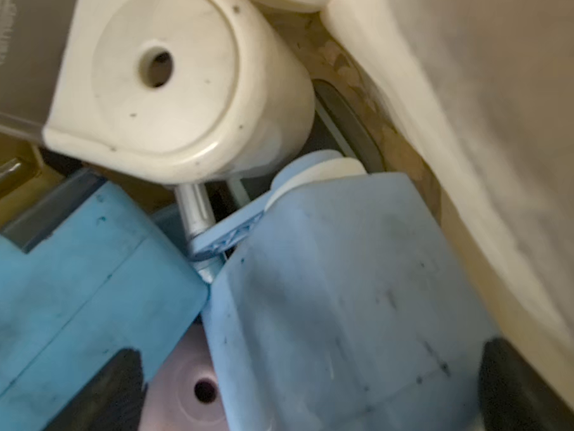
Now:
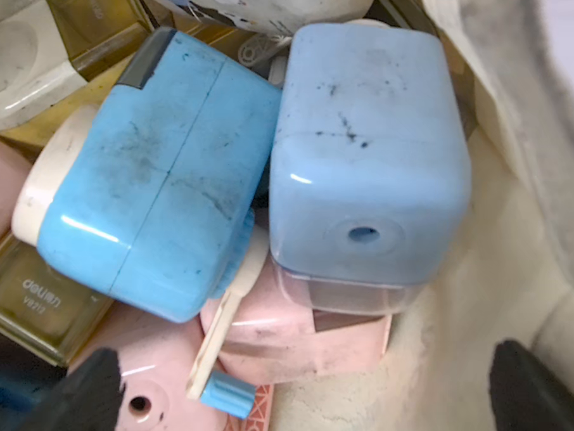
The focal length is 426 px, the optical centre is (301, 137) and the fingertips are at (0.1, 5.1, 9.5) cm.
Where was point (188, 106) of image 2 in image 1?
[78, 288]
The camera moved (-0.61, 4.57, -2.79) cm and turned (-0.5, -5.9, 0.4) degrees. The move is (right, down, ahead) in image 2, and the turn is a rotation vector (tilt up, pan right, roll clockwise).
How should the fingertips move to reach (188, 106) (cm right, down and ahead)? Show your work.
Match in image 1: (78, 288)
Lens distortion: small
With the camera's turn undone = (78, 288) rotated by (0.5, 5.9, -0.4) degrees = (133, 278)
Shift in y = 278 - 106 = 172 px
Pixels from centre = 278 - 137 = 141 px
Depth = (focal length · move down - pixels from centre · move ahead) / shift = (426 · 4.57 - 141 · (-2.79)) / 172 = (1946.82 - (-393.39)) / 172 = 2340.21 / 172 = 13.6 cm
Right of the camera = (x - centre x) · depth / focal length = (188 - 301) · 13.6 / 426 = -3.6 cm
Down from the camera = (y - centre y) · depth / focal length = (106 - 137) · 13.6 / 426 = -1.0 cm
From the fingertips = (right, down, depth) - fingertips = (-3.6, -1.0, 13.6) - (0.1, 5.1, 9.5) = (-3.7, -6.1, 4.1) cm
Between the fingers? no
